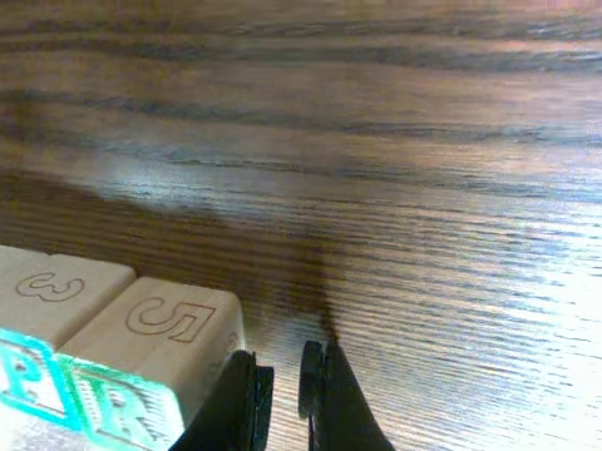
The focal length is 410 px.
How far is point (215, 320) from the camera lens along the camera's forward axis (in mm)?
92

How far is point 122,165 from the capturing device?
9.1 centimetres

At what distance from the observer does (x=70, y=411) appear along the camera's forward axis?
92 mm

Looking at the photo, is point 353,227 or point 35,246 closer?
point 353,227

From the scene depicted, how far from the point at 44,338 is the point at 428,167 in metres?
0.09

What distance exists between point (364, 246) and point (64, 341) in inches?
2.70

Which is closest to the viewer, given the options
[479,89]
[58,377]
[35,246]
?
[479,89]

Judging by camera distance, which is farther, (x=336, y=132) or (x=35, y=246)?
(x=35, y=246)

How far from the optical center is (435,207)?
76 mm

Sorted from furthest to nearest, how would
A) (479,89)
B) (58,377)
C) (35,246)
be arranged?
1. (35,246)
2. (58,377)
3. (479,89)

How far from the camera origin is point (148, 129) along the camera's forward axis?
0.09 metres

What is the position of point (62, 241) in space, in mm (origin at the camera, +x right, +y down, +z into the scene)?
(-68, 4, 109)

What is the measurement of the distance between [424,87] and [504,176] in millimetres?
20

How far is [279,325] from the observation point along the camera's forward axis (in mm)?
99

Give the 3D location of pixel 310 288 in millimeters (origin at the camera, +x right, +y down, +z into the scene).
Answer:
(2, 14, 92)

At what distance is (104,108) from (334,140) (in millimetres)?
51

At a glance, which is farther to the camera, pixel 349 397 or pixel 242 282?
pixel 242 282

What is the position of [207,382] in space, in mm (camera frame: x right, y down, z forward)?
(-21, 35, 88)

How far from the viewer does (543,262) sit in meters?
0.07

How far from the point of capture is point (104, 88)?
84 millimetres

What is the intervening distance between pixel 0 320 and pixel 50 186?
3.5cm

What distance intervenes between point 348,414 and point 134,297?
6.1 cm

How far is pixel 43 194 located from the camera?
103 mm
